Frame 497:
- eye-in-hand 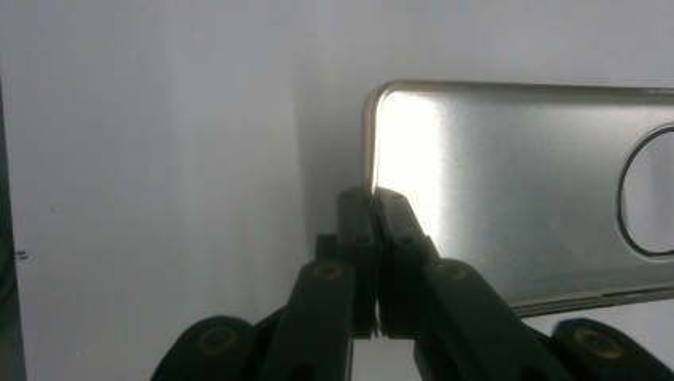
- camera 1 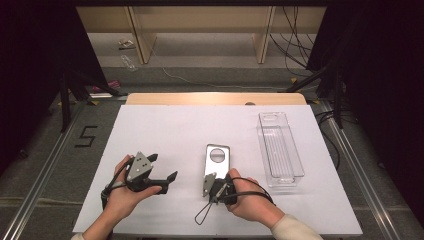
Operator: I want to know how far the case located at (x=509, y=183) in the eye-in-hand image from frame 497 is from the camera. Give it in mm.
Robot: ~146 mm.
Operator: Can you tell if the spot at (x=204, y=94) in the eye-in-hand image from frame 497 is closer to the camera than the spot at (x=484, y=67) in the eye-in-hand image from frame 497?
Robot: Yes.
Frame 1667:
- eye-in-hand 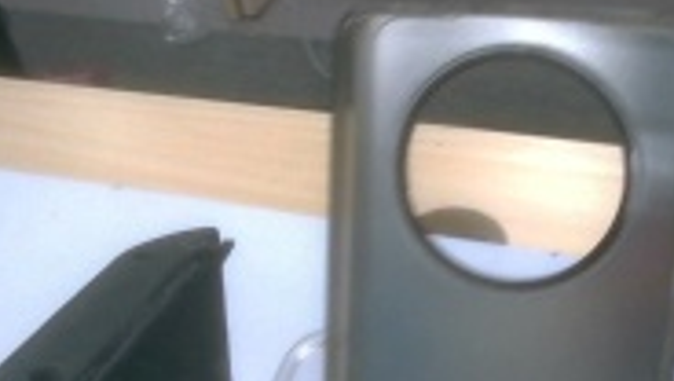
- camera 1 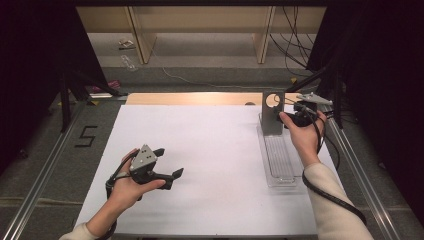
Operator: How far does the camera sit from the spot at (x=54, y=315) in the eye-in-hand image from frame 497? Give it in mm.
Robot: ~112 mm.
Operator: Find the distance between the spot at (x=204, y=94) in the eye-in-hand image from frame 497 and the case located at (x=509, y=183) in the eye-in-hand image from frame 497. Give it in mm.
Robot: ~128 mm.
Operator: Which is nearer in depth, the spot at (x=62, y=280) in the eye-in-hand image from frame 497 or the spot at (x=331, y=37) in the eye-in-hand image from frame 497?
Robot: The spot at (x=62, y=280) in the eye-in-hand image from frame 497.
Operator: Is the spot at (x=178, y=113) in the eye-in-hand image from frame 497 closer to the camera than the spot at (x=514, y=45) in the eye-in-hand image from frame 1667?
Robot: Yes.
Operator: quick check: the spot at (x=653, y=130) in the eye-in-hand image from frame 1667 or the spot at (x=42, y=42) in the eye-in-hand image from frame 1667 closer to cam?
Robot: The spot at (x=653, y=130) in the eye-in-hand image from frame 1667.
